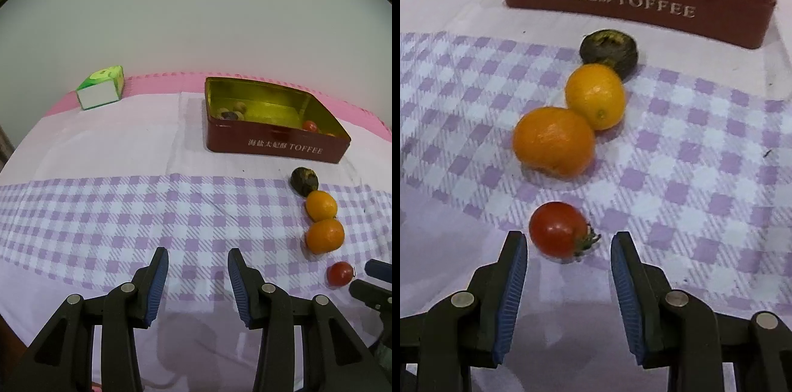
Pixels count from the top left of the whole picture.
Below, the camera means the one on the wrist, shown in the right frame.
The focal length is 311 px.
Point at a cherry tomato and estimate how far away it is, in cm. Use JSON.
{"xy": [558, 230], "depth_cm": 14.0}
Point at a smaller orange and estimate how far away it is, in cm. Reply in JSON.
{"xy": [596, 96], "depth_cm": 16.3}
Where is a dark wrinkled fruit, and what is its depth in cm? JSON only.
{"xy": [611, 52], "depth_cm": 18.8}
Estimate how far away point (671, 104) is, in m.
0.188
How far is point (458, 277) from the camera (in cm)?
15.9
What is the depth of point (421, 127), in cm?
21.2
